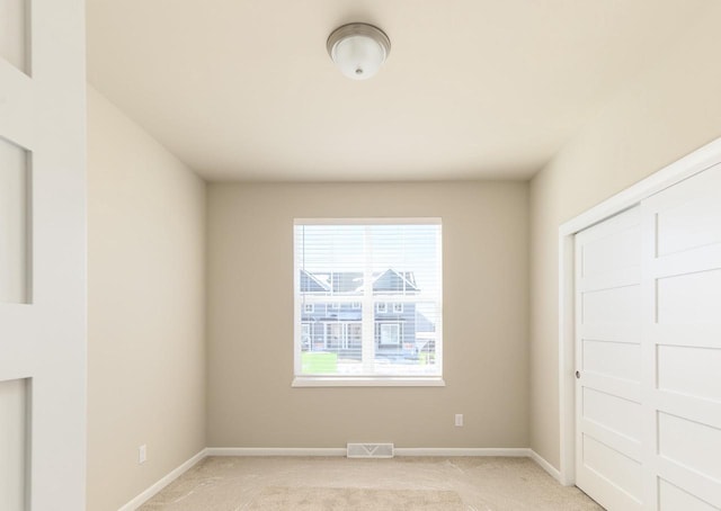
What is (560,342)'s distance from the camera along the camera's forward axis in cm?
406

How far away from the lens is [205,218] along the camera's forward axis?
5055 millimetres

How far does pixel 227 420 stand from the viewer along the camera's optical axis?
4945 millimetres

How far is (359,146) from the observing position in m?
4.05

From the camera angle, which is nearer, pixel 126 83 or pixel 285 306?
pixel 126 83

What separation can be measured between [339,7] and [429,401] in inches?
143

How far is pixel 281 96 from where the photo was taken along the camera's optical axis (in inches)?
122

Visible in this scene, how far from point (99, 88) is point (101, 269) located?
1.01 meters

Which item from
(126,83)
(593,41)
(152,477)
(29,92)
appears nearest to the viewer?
(29,92)

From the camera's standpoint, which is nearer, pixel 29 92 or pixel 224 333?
pixel 29 92

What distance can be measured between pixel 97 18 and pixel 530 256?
389 cm

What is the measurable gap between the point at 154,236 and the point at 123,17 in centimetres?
190

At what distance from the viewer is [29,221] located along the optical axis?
63cm

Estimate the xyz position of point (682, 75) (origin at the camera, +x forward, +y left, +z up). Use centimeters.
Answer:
(245, -144, 81)

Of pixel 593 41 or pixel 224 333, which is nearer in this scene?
pixel 593 41

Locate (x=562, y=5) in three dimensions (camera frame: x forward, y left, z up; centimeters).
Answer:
(218, -81, 100)

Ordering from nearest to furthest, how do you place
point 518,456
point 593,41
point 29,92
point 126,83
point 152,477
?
point 29,92
point 593,41
point 126,83
point 152,477
point 518,456

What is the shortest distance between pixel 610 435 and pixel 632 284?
0.99 m

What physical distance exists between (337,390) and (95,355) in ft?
7.81

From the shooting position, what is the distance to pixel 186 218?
4.55 m

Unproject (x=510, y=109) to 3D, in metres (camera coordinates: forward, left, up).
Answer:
(3.31, -0.92, 0.89)

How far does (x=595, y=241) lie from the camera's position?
3.63 metres

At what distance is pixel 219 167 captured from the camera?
4578 mm
